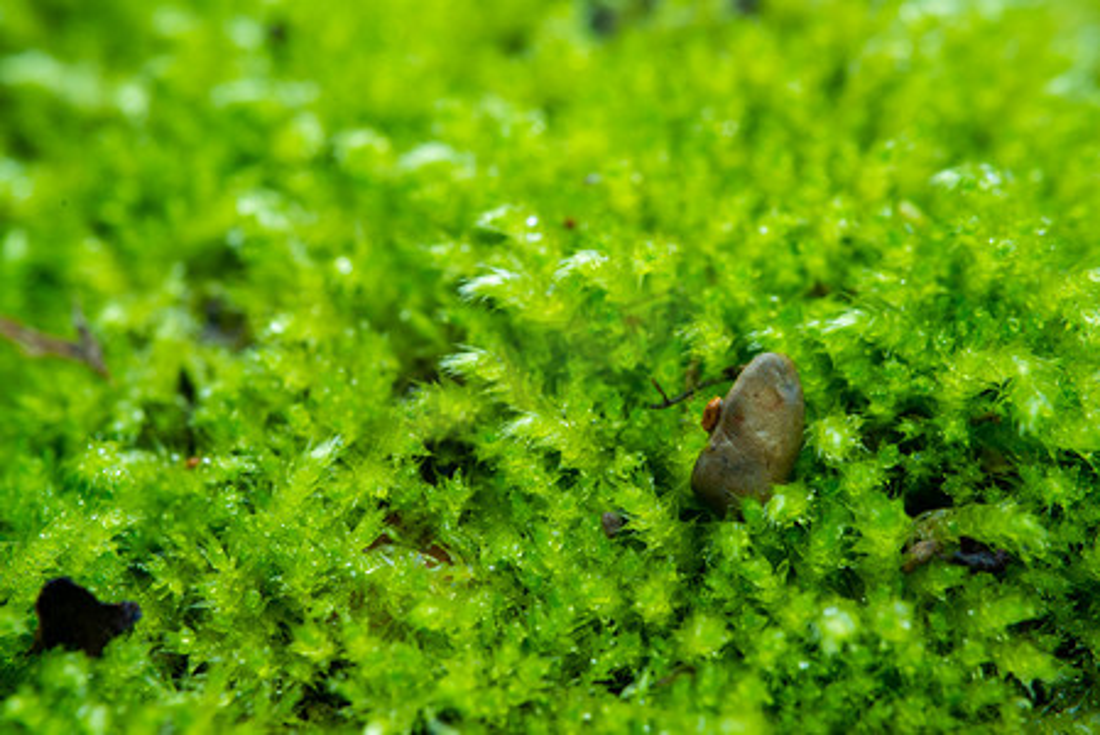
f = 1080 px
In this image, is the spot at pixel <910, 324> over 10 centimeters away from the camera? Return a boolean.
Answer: False
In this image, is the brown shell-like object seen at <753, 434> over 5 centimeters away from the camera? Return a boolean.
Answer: True
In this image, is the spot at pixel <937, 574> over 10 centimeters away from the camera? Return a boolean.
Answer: False
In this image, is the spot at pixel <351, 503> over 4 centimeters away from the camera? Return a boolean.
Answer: True
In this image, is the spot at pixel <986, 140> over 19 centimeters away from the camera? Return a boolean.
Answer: False
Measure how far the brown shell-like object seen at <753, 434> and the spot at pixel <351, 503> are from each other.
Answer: 3.0 centimeters.
